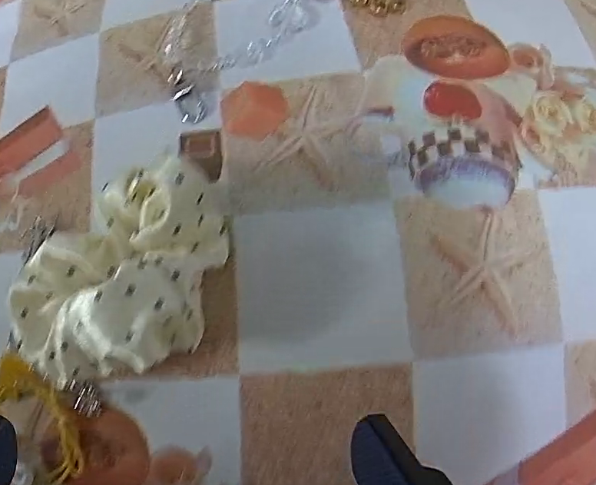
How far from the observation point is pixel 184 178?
14.8cm

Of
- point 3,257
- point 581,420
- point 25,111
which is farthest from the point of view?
point 25,111

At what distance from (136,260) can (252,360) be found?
0.059 metres

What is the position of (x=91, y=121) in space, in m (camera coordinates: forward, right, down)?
(0.217, -0.101, -0.063)

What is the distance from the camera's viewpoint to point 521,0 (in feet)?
0.705

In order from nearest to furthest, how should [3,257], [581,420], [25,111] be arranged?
[581,420]
[3,257]
[25,111]

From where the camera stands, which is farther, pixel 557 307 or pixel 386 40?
pixel 386 40

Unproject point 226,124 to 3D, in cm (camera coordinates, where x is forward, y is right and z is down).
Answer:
(20.7, -3.0, -5.3)

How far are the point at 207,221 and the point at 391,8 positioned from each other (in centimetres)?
14.8

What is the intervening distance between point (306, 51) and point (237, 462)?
0.183 meters

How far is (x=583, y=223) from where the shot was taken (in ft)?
0.590

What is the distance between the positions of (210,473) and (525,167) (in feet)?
0.596

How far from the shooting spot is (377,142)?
197 millimetres

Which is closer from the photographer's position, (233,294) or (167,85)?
(233,294)

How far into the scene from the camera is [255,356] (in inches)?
6.97

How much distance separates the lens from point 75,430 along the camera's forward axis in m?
0.170

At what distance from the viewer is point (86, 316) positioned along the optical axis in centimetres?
14.5

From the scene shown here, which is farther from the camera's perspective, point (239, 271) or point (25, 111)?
point (25, 111)

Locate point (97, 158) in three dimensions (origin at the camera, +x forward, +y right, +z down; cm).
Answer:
(21.0, -9.3, -4.2)

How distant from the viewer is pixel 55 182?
0.685 feet

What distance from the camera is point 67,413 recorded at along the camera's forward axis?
17.2 cm

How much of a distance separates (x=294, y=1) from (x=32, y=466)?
0.852 ft

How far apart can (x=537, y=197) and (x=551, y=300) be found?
4.2cm
